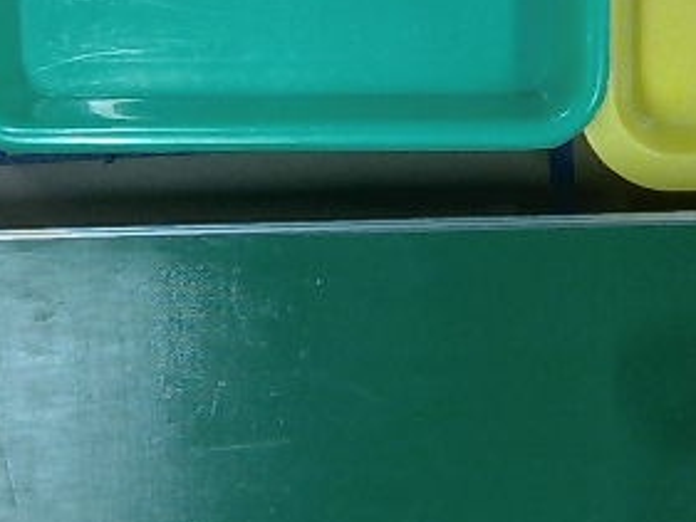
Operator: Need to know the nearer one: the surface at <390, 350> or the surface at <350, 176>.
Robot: the surface at <390, 350>
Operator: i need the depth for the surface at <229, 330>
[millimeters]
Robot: about 410 millimeters
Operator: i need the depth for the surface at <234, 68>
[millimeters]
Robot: about 462 millimeters
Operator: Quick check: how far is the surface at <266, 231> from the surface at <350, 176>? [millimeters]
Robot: about 74 millimeters
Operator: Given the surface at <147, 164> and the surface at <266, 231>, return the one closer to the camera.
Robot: the surface at <266, 231>
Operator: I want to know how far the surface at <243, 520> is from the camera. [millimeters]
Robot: about 420 millimeters
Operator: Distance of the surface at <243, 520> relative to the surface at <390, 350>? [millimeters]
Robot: about 81 millimeters
